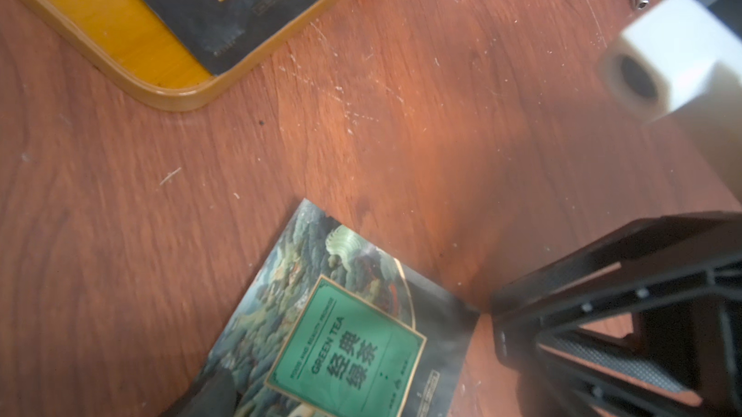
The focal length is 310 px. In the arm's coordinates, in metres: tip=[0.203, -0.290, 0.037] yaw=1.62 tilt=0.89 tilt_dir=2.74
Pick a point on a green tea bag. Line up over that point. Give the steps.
Green tea bag: pixel (345, 348)
Spot straight below the gripper: (346, 364)
Offset right in the picture ≈ -0.001 m
Offset up in the picture ≈ 0.006 m
Picture right, in the arm's axes = (cos(yaw), sin(yaw)) = (cos(1.62), sin(1.62)) = (-0.049, 0.999)
Picture up, in the arm's axes = (-sin(yaw), cos(yaw)) = (-0.999, -0.049)
Move = offset right * picture right + offset up * picture up = -0.001 * (-0.049, 0.999) + 0.006 * (-0.999, -0.049) = (-0.006, -0.001) m
New position = tip + move = (0.203, -0.290) + (-0.006, -0.001) = (0.197, -0.291) m
Distance to move = sqrt((-0.006)^2 + (-0.001)^2) = 0.006 m
Already lined up (within 0.02 m)? 0.006 < 0.02, so yes
